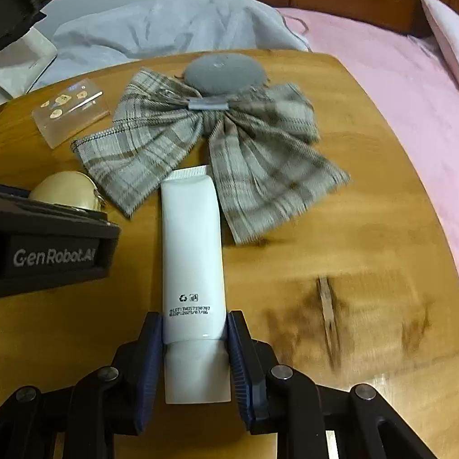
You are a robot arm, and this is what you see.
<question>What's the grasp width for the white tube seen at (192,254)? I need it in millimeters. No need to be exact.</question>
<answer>About 27 millimeters.</answer>
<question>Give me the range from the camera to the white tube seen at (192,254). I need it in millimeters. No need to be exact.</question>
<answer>About 125 millimeters.</answer>
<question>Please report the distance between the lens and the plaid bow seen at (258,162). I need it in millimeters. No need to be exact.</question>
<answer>About 148 millimeters.</answer>
